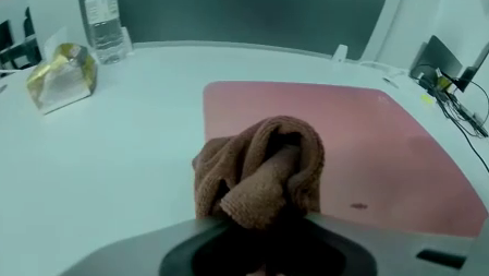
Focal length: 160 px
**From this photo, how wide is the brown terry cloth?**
Around 5.3 cm, I'd say.

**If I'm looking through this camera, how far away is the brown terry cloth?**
I'd say 8.3 cm.

